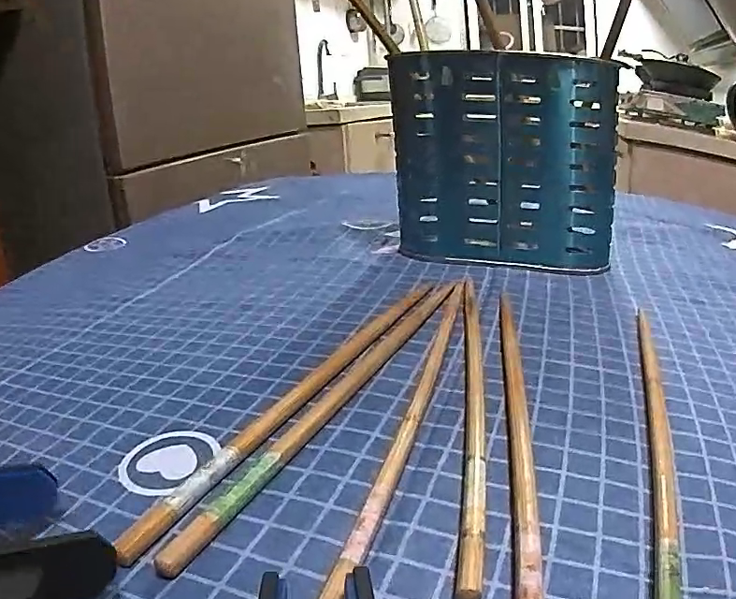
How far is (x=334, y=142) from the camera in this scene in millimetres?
1694

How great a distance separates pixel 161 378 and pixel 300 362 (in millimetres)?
62

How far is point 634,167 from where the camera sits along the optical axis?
1.409 m

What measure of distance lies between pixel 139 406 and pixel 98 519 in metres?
0.070

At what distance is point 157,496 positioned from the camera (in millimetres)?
162

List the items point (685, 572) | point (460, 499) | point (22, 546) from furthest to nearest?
1. point (460, 499)
2. point (685, 572)
3. point (22, 546)

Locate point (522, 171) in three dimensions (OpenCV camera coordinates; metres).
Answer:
(0.096, -0.083, 0.348)

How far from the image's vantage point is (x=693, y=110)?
173.9cm

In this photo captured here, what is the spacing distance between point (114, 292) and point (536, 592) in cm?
33.4

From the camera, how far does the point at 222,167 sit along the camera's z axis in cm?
100.9

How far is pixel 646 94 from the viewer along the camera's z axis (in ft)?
5.931

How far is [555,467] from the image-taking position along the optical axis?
0.556 ft

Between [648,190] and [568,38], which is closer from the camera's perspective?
[648,190]

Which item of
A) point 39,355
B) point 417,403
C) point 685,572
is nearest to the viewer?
point 685,572

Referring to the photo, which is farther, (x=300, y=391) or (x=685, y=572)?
(x=300, y=391)

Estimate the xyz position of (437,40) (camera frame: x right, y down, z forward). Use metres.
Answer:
(0.434, -1.575, 3.215)

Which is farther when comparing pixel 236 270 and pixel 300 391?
pixel 236 270

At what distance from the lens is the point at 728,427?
7.37 inches

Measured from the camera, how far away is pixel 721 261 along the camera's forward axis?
16.11 inches

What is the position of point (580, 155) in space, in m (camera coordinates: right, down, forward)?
(0.131, -0.094, 0.337)

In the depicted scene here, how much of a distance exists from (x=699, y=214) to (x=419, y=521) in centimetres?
59.8

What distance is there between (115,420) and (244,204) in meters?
0.458

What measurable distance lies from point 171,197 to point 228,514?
0.843 metres
